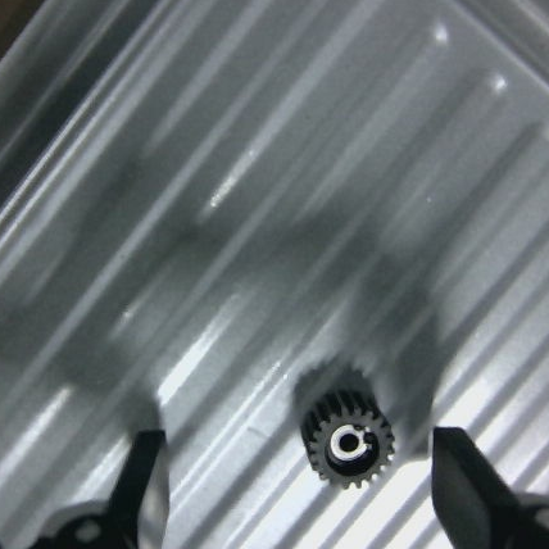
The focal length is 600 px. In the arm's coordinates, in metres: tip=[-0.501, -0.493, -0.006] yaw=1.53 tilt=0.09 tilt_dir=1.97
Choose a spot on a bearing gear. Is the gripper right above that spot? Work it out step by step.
Bearing gear: at (346, 432)
Going straight down, the gripper lands at: (297, 455)
Gap right in the image ~ 0.010 m
Gap up in the image ~ 0.012 m
Image right, in the arm's axes = (cos(yaw), sin(yaw)) = (cos(1.53), sin(1.53)) = (0.041, 0.999)
Image up, in the arm's axes = (-sin(yaw), cos(yaw)) = (-0.999, 0.041)
Move = gap right * image right + gap up * image up = 0.010 * (0.041, 0.999) + 0.012 * (-0.999, 0.041) = (-0.012, 0.010) m
Goal = tip + move = (-0.501, -0.493) + (-0.012, 0.010) = (-0.513, -0.483) m
Distance to move = sqrt((-0.012)**2 + 0.010**2) = 0.016 m
Lined up (within 0.02 m)? 0.016 < 0.02, so yes
